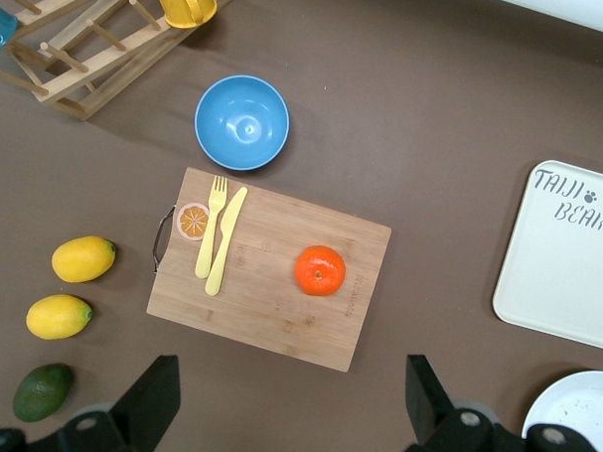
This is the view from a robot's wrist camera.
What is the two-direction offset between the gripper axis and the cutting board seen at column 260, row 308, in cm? left: 7.9 cm / down: 11.5 cm
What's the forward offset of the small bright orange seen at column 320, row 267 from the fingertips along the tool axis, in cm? around 37.2 cm
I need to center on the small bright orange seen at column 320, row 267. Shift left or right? right
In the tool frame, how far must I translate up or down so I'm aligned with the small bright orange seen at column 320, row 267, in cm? down: 4.0 cm
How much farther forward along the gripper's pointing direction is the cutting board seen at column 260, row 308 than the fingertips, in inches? around 16.7 in
